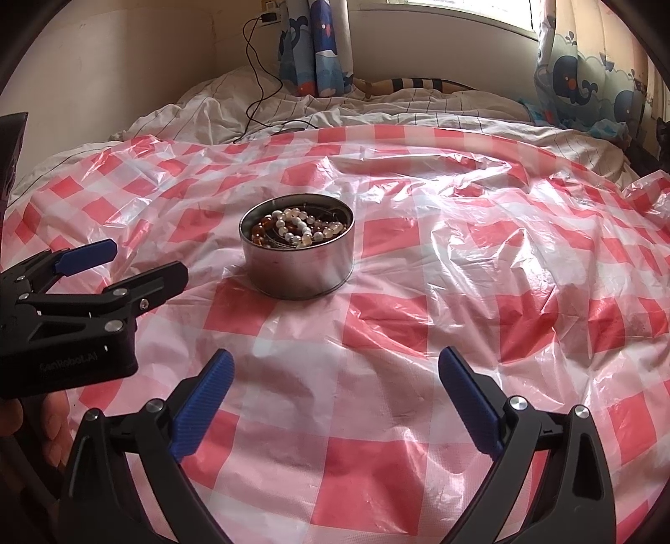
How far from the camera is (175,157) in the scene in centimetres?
45.8

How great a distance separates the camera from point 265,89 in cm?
62.7

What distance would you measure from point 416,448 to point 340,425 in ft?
0.143

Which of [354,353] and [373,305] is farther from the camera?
[373,305]

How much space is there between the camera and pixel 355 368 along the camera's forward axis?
5.71 inches

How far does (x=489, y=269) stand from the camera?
18.7cm

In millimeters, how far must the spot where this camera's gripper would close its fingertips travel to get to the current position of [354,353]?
24

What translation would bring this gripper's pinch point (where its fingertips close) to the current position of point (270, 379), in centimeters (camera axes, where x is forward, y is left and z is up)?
(1.9, 4.2, -2.5)

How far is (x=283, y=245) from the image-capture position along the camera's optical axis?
0.206 metres

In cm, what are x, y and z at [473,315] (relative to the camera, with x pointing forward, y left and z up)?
(16.4, -9.7, -2.4)

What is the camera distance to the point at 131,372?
0.065 m

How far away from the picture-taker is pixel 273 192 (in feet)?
0.980

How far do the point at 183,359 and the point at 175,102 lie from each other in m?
0.981

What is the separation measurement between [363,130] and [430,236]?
0.329 meters

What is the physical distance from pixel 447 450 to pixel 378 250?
172mm

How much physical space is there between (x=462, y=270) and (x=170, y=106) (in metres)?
0.768

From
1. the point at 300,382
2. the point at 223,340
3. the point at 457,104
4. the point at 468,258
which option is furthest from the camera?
the point at 457,104

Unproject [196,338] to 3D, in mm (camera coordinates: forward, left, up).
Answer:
(173, 107, -44)

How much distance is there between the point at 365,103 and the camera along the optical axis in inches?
25.98

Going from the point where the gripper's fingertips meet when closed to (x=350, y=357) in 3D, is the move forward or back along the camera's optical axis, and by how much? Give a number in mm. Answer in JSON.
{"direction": "forward", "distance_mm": 20}

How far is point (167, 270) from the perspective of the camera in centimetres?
11.1

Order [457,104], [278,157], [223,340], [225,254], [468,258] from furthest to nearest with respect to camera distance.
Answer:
[457,104]
[278,157]
[225,254]
[468,258]
[223,340]

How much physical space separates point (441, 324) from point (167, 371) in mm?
204

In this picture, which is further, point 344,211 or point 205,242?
point 205,242

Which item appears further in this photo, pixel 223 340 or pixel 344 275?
pixel 344 275

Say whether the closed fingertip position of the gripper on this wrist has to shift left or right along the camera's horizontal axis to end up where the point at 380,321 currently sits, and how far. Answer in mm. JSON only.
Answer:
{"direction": "right", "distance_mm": 29}

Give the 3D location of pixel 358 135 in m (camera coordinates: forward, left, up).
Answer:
(0.436, -0.042, 0.277)
